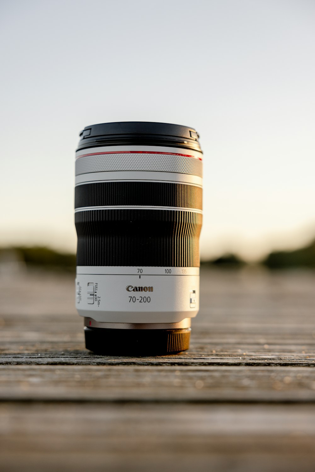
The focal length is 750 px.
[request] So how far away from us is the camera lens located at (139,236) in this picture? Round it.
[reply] 48 centimeters
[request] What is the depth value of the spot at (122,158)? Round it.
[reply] 48 centimeters
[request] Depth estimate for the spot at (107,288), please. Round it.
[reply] 47 centimeters
